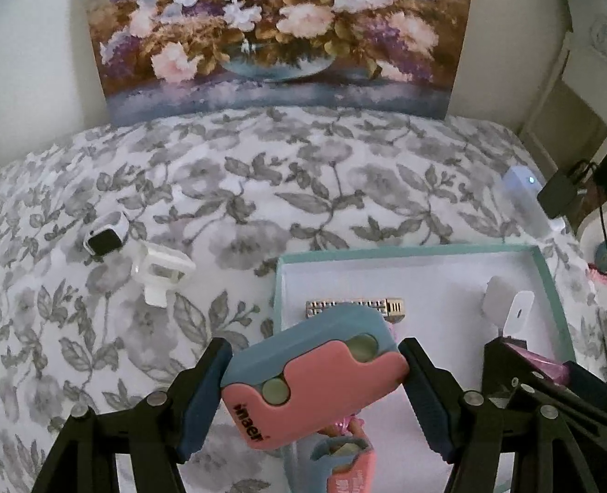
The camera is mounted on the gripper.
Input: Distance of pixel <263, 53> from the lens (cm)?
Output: 34.4 centimetres
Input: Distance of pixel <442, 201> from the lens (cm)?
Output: 30.7 centimetres
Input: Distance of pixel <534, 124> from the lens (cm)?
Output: 42.7 centimetres
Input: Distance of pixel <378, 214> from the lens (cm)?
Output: 29.2 centimetres
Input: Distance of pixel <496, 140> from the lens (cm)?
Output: 40.1 centimetres
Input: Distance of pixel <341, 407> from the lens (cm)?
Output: 8.8 centimetres
